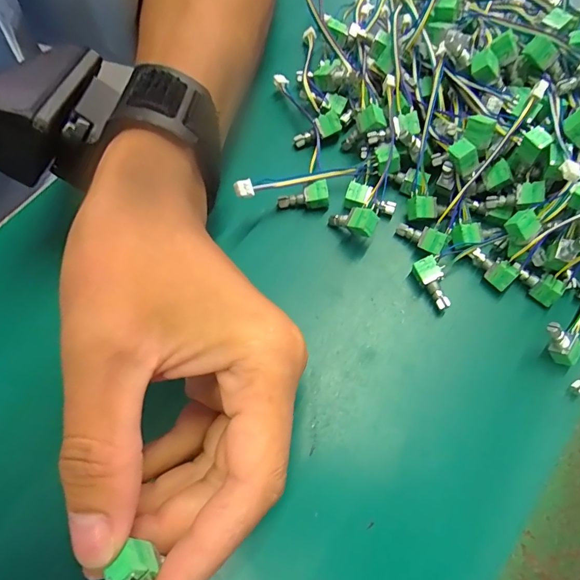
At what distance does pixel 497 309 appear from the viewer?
21.0 cm

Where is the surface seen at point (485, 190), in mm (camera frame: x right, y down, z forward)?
(108, -54, 222)

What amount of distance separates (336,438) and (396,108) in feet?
0.595

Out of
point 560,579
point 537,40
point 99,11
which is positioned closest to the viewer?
point 560,579

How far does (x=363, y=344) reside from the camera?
8.01 inches

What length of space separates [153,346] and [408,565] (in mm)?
142

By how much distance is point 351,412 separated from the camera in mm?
189

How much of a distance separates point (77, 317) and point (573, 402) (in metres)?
0.217

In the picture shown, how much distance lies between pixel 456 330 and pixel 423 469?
0.244 feet

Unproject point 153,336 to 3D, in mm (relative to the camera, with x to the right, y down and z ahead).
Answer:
(-42, 16, 132)

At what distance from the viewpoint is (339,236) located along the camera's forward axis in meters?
0.234

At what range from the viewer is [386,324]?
0.684 ft

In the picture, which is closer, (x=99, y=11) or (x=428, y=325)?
(x=428, y=325)

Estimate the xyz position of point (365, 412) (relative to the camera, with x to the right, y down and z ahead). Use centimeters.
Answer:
(3.7, 6.0, 18.8)

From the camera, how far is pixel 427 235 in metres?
0.214

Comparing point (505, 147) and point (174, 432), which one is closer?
point (174, 432)

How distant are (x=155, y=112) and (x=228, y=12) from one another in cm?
8.8

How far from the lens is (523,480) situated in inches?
6.71

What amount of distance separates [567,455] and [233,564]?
164 mm

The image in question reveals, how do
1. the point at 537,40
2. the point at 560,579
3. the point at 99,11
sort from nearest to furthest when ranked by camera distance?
the point at 560,579, the point at 537,40, the point at 99,11

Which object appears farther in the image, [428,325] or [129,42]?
[129,42]

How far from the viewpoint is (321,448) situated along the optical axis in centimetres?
18.4

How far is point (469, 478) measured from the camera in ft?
0.563
